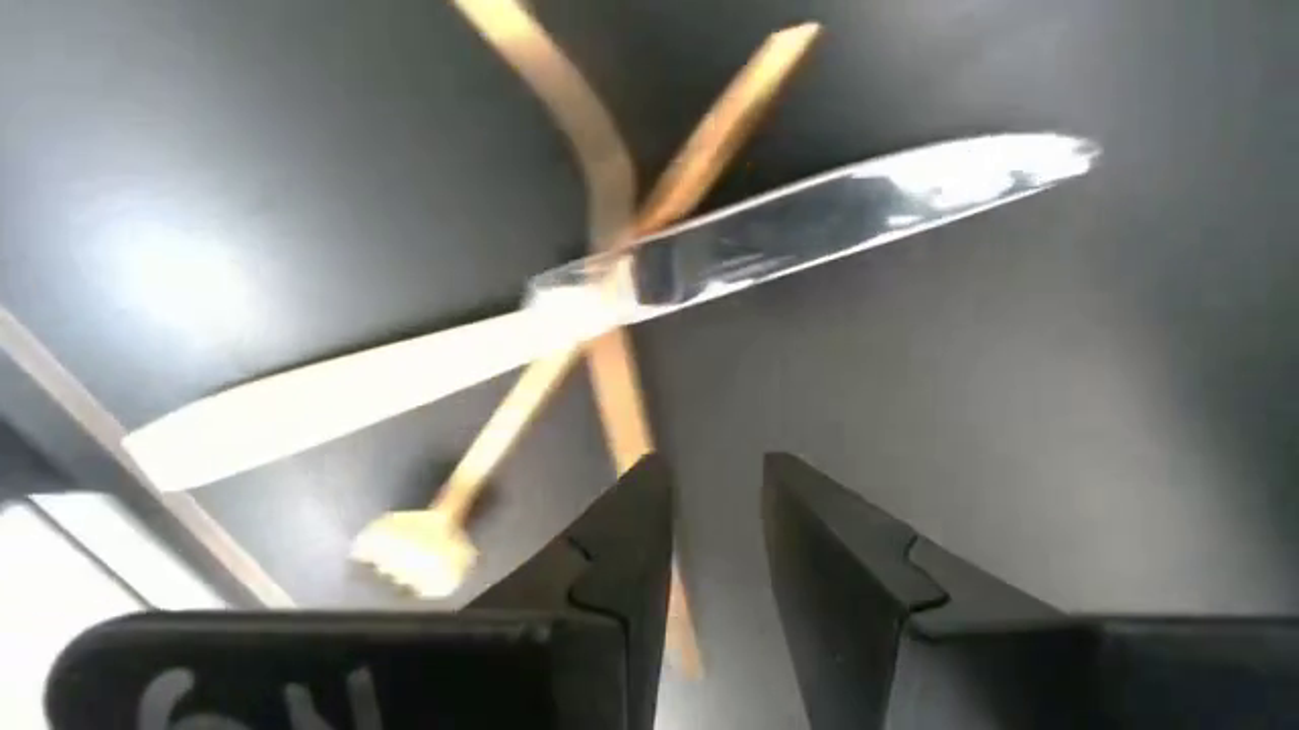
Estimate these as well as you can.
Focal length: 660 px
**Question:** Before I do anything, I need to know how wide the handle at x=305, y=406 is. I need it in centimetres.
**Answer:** Around 1.9 centimetres across.

